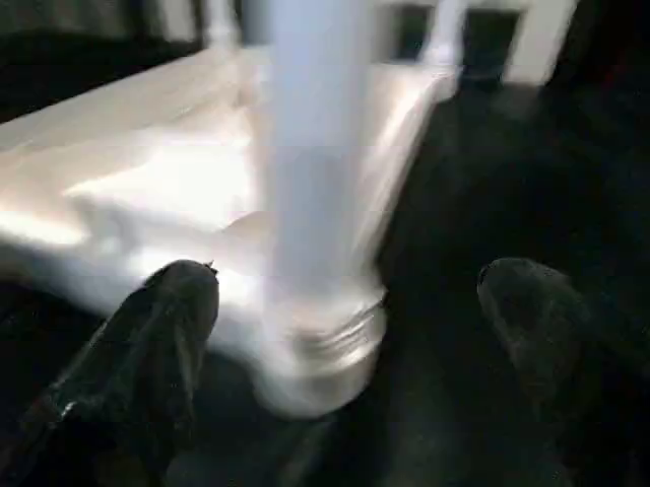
how far apart the spot at pixel 584,411 and the spot at pixel 594,393
I need it in centimeters. Number only.
0.5
I want to know how far the spot at pixel 594,393 is from the camera. I need it in centimeters. Number only.
7.0
What distance separates the spot at pixel 584,411 from the camera, in centimeters? Number only.
7.2
